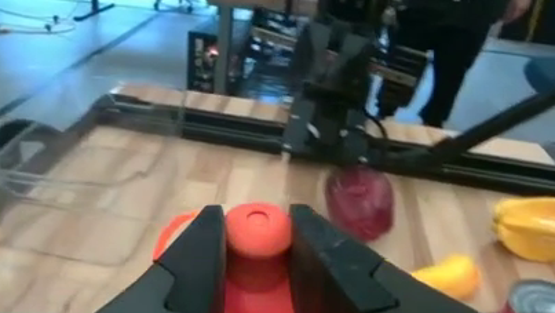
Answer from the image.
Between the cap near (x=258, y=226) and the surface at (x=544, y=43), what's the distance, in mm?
Estimated: 4580 millimetres.
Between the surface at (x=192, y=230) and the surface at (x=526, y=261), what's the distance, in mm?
Estimated: 548 millimetres.
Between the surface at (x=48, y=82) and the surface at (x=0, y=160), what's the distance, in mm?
Estimated: 2593 millimetres.
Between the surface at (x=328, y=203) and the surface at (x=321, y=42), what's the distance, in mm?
Estimated: 187 millimetres.
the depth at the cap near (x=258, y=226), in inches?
The depth is 3.9 inches.
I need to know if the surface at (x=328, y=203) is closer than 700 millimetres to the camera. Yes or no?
Yes.
